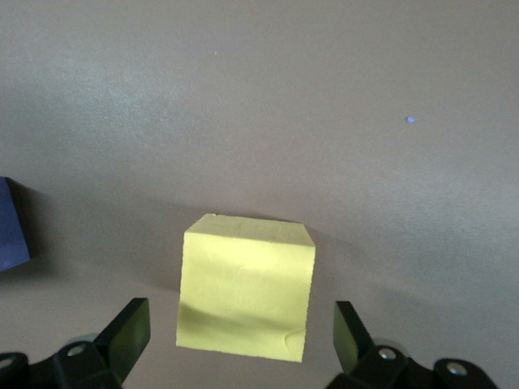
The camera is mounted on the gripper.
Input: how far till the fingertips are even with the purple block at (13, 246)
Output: Along where the gripper points, the separation between its tips and the purple block at (13, 246) is 4.2 centimetres.
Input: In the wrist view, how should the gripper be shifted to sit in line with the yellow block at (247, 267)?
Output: To line the gripper up with the yellow block at (247, 267), it should move 0.4 centimetres to the right and 3.0 centimetres up.
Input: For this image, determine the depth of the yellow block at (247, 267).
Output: The yellow block at (247, 267) appears at a camera distance of 14.9 centimetres.
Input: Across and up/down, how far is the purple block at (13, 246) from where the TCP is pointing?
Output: The gripper is lined up with the purple block at (13, 246) once it moves 15.2 centimetres to the left and 2.7 centimetres up.
